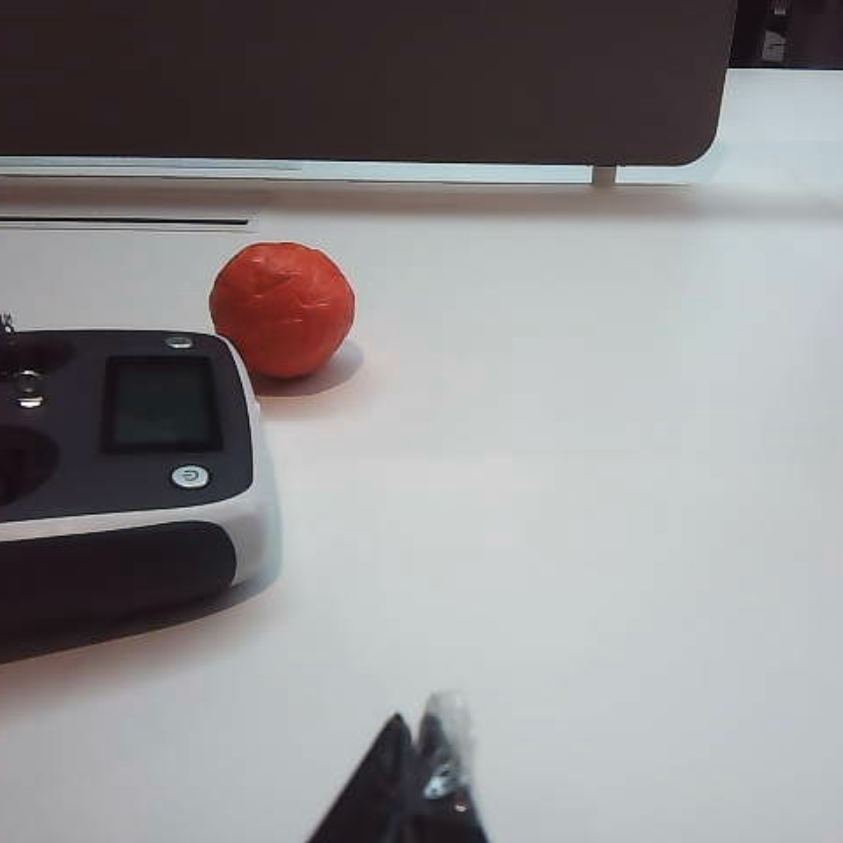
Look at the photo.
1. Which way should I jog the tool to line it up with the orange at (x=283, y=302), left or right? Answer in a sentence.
For alignment with the orange at (x=283, y=302), the direction of travel is left.
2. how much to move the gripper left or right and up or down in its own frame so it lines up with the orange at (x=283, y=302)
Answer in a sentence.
Aligning the claw with the orange at (x=283, y=302) in the gripper frame takes 0.107 m left and 0.084 m down.
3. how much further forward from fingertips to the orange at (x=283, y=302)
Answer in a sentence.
Along where the gripper points, the separation between its tips and the orange at (x=283, y=302) is 0.321 m.
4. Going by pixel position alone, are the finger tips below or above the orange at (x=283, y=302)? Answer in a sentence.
In the shot, the finger tips are below the orange at (x=283, y=302).
